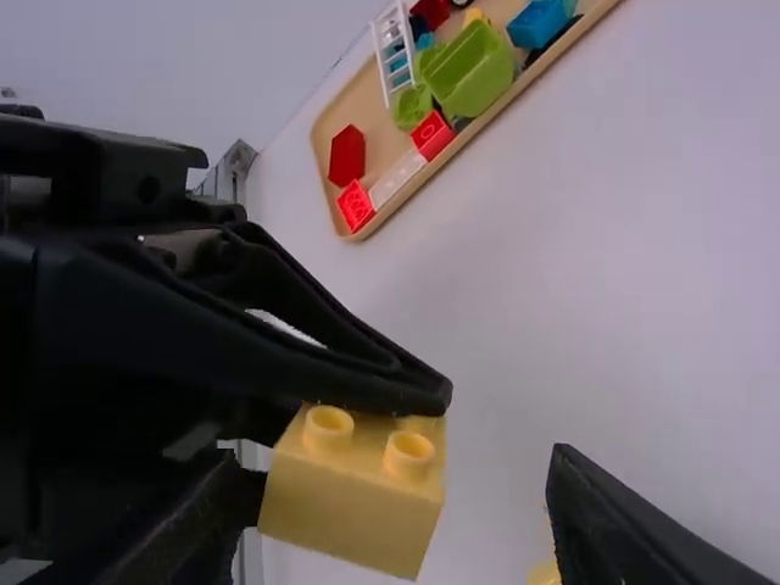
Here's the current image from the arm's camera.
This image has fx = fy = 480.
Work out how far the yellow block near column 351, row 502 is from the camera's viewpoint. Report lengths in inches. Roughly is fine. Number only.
3
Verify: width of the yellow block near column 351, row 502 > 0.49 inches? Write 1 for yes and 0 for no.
1
